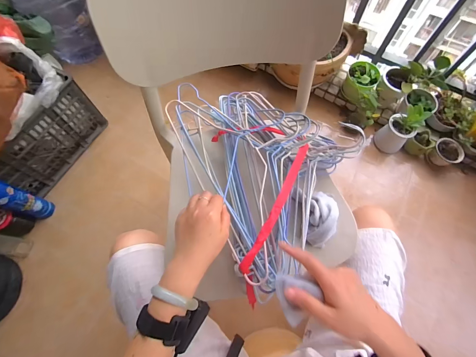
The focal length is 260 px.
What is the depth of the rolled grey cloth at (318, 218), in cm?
48.6
